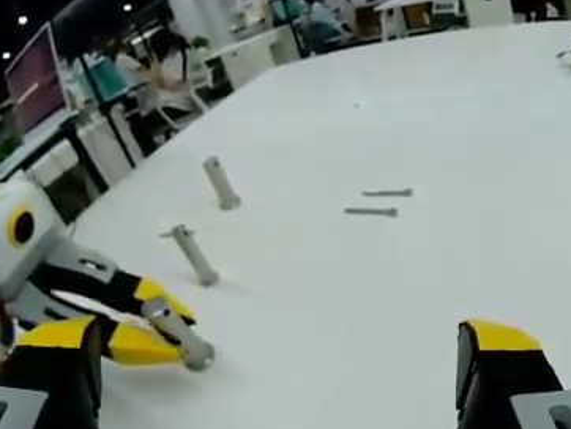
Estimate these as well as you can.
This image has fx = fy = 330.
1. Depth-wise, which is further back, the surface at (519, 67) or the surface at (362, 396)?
the surface at (519, 67)
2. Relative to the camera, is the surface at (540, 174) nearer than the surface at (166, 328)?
no
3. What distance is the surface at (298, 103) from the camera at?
666 millimeters
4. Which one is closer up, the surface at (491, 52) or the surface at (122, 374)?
the surface at (122, 374)
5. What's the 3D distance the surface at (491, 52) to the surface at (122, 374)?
828 millimeters
